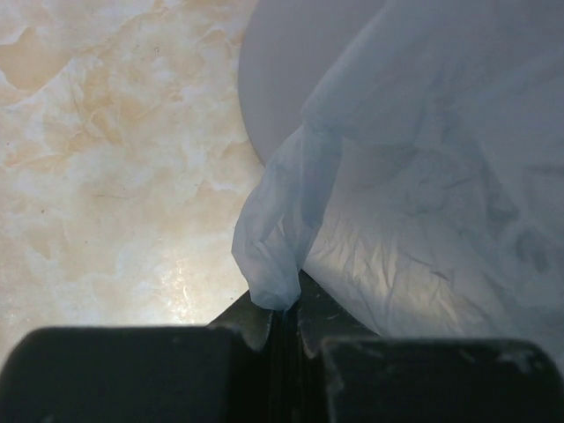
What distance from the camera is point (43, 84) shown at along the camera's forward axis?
0.210 meters

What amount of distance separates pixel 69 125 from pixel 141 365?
223mm

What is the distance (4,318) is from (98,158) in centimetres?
10.7

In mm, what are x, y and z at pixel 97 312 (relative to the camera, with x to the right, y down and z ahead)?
(-115, 63, 237)

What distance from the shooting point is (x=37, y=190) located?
8.53 inches

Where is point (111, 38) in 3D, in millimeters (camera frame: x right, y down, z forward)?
(-98, -99, 218)

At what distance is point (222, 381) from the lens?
0.035 m

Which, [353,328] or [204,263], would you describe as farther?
[204,263]

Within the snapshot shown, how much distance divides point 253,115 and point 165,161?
0.208 ft

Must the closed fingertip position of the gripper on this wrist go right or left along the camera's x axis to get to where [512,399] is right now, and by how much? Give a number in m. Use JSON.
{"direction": "right", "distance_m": 0.017}

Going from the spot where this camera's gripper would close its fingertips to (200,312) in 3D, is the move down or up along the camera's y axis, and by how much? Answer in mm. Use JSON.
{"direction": "down", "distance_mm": 49}

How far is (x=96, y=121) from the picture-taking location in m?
0.222

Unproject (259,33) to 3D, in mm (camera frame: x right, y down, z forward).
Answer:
(-14, -113, 241)

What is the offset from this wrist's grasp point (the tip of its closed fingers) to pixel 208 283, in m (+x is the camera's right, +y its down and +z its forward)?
(-0.052, 0.029, 0.109)

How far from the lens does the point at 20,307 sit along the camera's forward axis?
0.731ft

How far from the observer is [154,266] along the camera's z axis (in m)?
0.245

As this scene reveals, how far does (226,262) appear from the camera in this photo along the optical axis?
260mm

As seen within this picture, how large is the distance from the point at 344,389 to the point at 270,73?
23.5cm

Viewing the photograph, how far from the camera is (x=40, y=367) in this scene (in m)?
0.033

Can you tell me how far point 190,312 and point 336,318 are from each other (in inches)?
7.52

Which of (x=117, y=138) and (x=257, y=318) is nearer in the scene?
(x=257, y=318)

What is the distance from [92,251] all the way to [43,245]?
0.026 metres

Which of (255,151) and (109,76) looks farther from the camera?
(255,151)

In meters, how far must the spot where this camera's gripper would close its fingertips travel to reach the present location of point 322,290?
0.043

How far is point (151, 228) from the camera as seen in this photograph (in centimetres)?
24.1
